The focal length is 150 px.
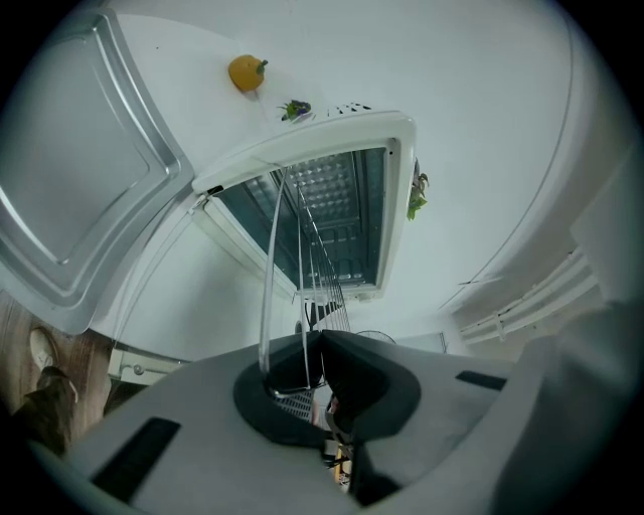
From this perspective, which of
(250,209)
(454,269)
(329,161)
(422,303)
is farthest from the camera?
(422,303)

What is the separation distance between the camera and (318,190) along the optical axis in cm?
42.7

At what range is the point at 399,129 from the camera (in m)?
0.097

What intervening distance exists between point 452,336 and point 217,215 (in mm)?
3386

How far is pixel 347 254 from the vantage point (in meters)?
0.443

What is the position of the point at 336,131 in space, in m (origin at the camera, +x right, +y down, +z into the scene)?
(0.013, -0.108, 0.107)

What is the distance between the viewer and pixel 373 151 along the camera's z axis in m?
0.163

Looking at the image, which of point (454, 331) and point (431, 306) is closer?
point (431, 306)

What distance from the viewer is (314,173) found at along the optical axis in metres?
0.382

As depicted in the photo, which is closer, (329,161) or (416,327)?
(329,161)

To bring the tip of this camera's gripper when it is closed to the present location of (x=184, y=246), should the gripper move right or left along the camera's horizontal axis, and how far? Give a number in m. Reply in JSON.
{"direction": "left", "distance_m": 0.178}

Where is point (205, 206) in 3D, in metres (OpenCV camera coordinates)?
(-0.148, -0.066, 0.163)

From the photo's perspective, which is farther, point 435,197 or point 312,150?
point 435,197

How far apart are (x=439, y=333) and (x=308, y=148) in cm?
323.5

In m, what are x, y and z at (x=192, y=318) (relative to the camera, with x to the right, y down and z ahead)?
(-0.162, 0.077, 0.152)

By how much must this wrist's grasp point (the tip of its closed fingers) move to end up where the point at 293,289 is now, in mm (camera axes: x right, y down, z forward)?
(-82, 32, 292)

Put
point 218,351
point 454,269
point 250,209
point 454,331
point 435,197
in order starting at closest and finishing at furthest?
point 218,351 < point 250,209 < point 435,197 < point 454,269 < point 454,331

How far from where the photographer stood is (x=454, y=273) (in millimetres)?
1086

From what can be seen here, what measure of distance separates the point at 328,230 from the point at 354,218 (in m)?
0.098

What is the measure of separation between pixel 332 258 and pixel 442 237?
2.535 feet

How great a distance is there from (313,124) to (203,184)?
0.142 metres

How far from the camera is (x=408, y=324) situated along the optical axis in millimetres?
2457

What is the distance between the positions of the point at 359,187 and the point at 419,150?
0.335m

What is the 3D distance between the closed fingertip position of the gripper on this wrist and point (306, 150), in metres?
0.154

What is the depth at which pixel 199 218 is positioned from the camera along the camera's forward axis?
0.160 m

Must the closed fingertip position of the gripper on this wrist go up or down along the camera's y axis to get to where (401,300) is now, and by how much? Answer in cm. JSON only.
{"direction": "down", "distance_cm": 42.6}

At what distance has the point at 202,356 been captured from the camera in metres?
0.153
